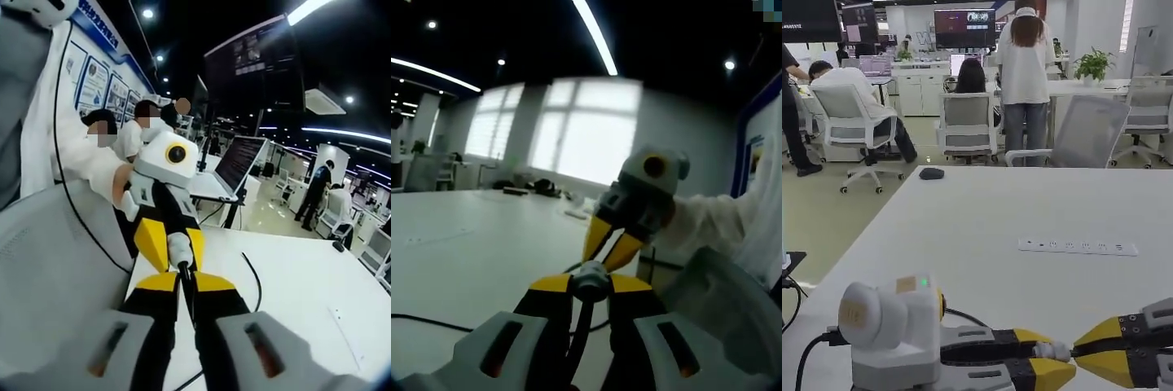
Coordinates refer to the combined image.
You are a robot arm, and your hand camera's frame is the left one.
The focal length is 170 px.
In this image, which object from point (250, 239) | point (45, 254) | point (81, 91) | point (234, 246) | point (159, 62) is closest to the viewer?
point (45, 254)

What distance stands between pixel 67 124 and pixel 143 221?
27.5 cm

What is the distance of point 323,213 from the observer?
7.335 feet

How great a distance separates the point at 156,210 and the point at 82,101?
2.19m

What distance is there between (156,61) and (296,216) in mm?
4569

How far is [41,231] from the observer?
16.4 cm

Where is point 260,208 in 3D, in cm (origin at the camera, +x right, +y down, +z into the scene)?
(141.4, 26.9, 351.1)

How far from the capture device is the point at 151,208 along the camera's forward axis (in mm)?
157

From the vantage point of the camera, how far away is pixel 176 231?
0.515ft

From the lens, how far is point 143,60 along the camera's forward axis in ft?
8.61

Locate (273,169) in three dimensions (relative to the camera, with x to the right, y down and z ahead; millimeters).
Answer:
(2502, -822, 5082)

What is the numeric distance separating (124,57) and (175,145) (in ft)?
9.82

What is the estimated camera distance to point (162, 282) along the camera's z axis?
9.1cm

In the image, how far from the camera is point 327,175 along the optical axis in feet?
8.46

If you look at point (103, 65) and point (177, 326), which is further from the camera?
point (103, 65)

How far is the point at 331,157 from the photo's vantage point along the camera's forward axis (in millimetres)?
4302

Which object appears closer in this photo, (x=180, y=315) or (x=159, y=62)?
(x=180, y=315)

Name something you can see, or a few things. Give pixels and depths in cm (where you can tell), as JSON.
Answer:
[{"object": "thin black cable", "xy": [187, 275]}, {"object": "gland", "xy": [180, 254], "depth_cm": 12.8}]
